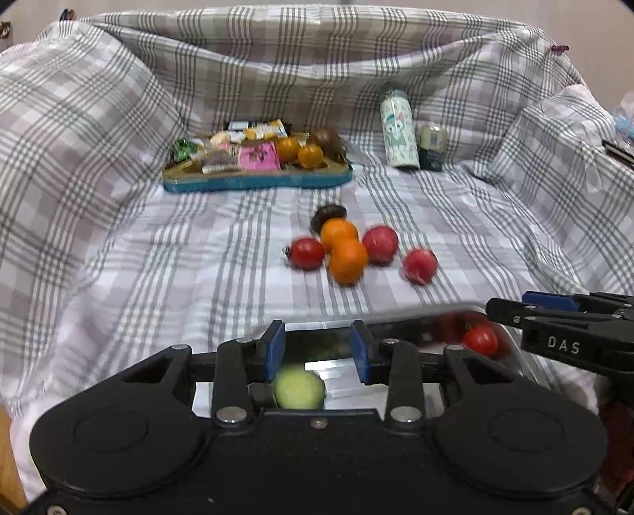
If the items were numbered upward starting from the bottom of the picture, which of the patterned bottle @ 401,149 or the red tomato @ 304,252 gets the larger number? The patterned bottle
If depth is the z coordinate along the optical axis, pointing away from the lens, is the depth of the patterned bottle @ 401,149 higher than that of the red fruit @ 379,240? Yes
Would shifting the red tomato @ 304,252 a little to the left in the picture bring it closer to the patterned bottle @ 401,149 there? No
